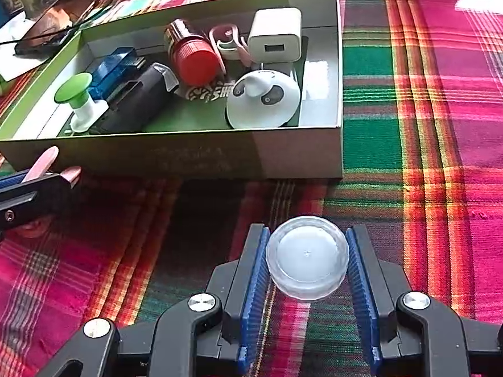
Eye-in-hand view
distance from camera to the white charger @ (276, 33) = 8 inches.
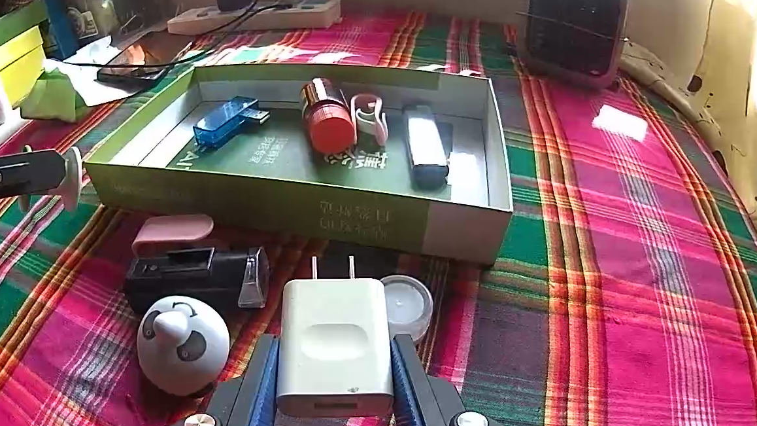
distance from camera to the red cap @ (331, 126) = 9 inches.
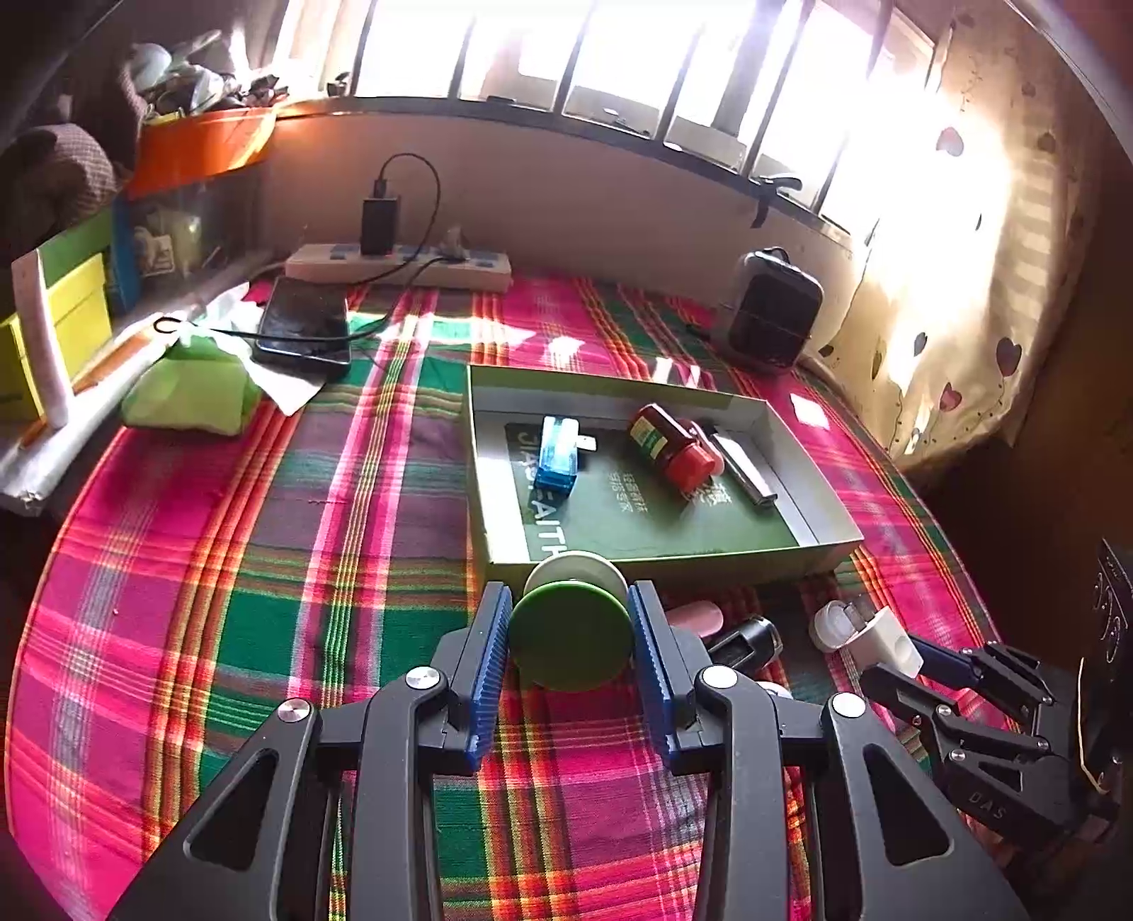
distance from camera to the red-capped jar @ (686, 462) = 10 inches.
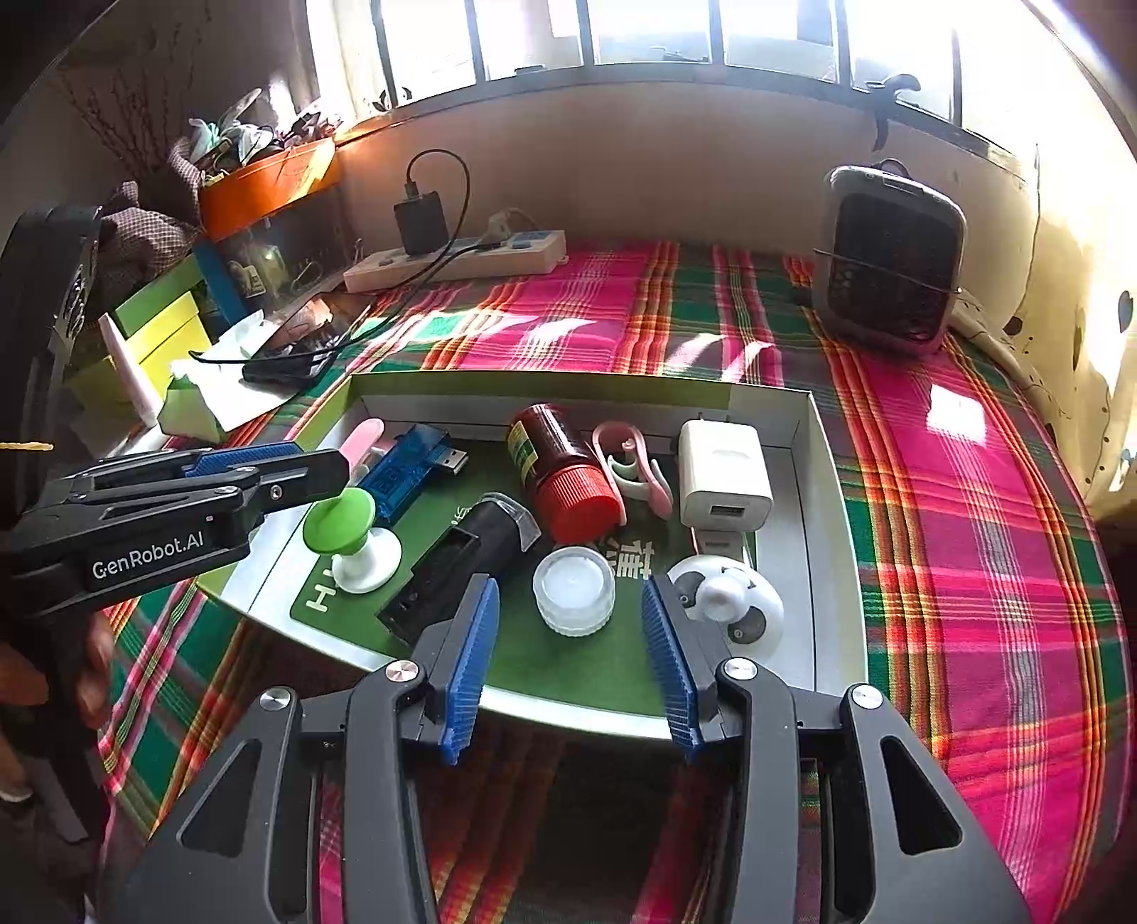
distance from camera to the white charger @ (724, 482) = 6 inches.
